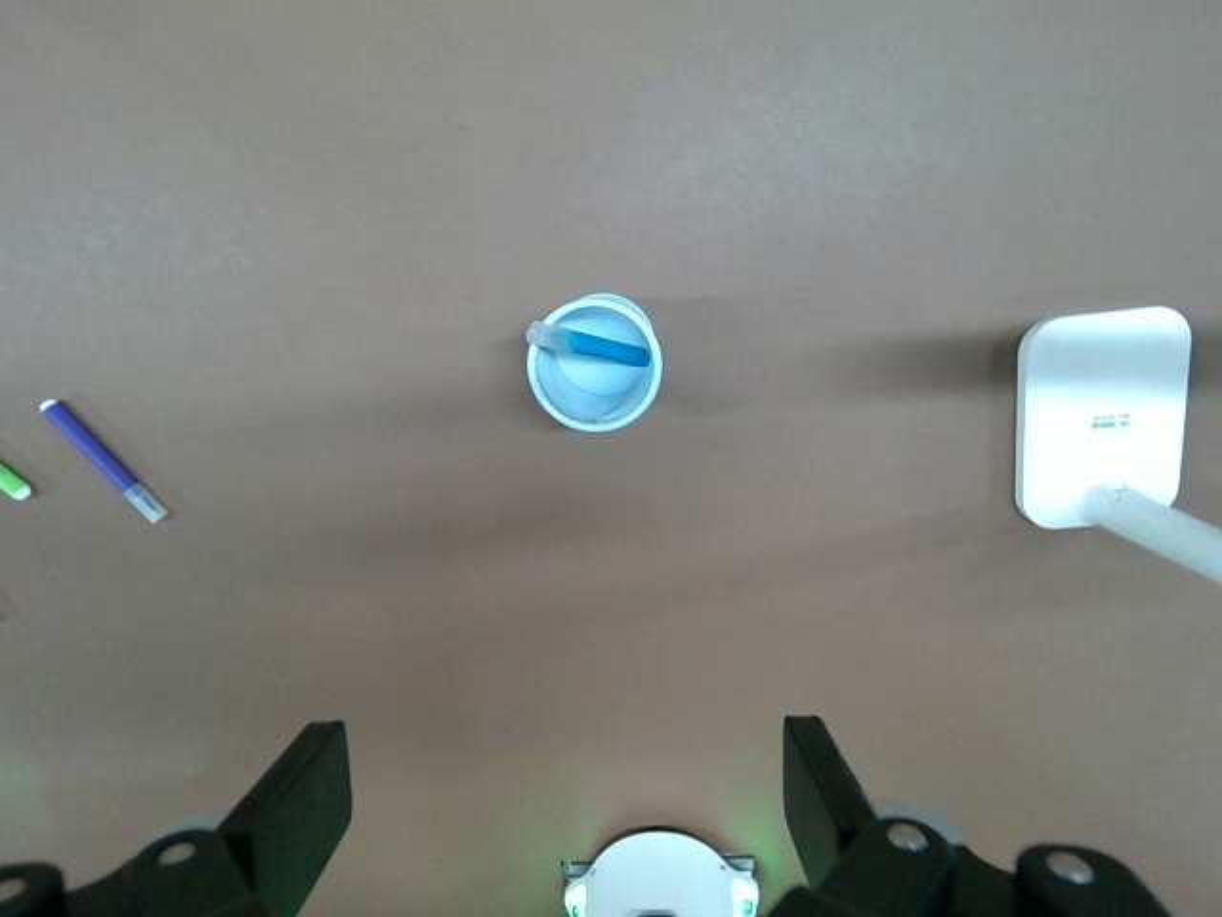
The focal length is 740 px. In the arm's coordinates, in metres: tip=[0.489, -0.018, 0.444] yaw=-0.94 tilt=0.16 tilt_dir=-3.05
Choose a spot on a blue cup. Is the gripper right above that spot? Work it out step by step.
Blue cup: pixel (594, 394)
Where the gripper would land: (637, 420)
Offset right in the image ≈ -0.038 m
Offset up in the image ≈ 0.003 m
Image right, in the arm's axes = (cos(yaw), sin(yaw)) = (cos(-0.94), sin(-0.94)) = (0.590, -0.808)
Image up, in the arm's axes = (-sin(yaw), cos(yaw)) = (0.808, 0.590)
Move = offset right × image right + offset up × image up = -0.038 × (0.590, -0.808) + 0.003 × (0.808, 0.590) = (-0.020, 0.032) m
Goal = tip + move = (0.489, -0.018) + (-0.020, 0.032) = (0.469, 0.014) m
Distance to move = √((-0.020)² + 0.032²) = 0.038 m
Lined up (within 0.02 m)? 0.038 ≥ 0.02, so no
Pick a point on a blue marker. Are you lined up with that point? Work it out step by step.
Blue marker: pixel (596, 344)
Where the gripper would land: (637, 420)
Offset right in the image ≈ -0.035 m
Offset up in the image ≈ 0.043 m
Image right, in the arm's axes = (cos(yaw), sin(yaw)) = (cos(-0.94), sin(-0.94)) = (0.590, -0.808)
Image up, in the arm's axes = (-sin(yaw), cos(yaw)) = (0.808, 0.590)
Move = offset right × image right + offset up × image up = -0.035 × (0.590, -0.808) + 0.043 × (0.808, 0.590) = (0.014, 0.054) m
Goal = tip + move = (0.489, -0.018) + (0.014, 0.054) = (0.503, 0.036) m
Distance to move = √(0.014² + 0.054²) = 0.056 m
Lined up (within 0.02 m)? 0.056 ≥ 0.02, so no
